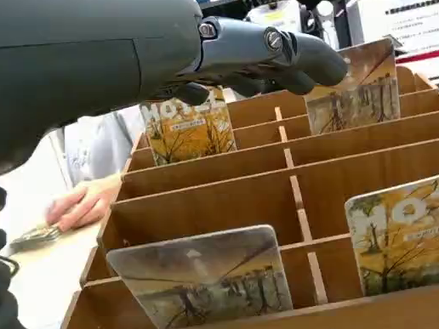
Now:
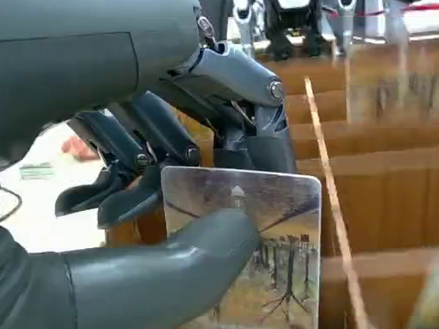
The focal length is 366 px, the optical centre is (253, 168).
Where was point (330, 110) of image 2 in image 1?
[298, 130]
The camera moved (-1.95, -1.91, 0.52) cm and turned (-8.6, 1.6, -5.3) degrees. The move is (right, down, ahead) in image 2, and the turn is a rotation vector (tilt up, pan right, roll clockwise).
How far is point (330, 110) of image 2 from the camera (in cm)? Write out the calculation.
In image 1: (298, 130)
Lens distortion: small
Corrected for the turn = (298, 130) rotated by (8.6, -1.6, 5.3) degrees = (295, 77)
Shift in x = 295 - 330 = -35 px
Pixels from centre = 295 - 253 = 42 px
Depth = (focal length × move right - pixels from centre × move ahead) / shift = (366 × (-1.95) - 42 × 0.52) / (-35) = (-713.7 - 21.84) / (-35) = -735.54 / (-35) = 21.0 cm
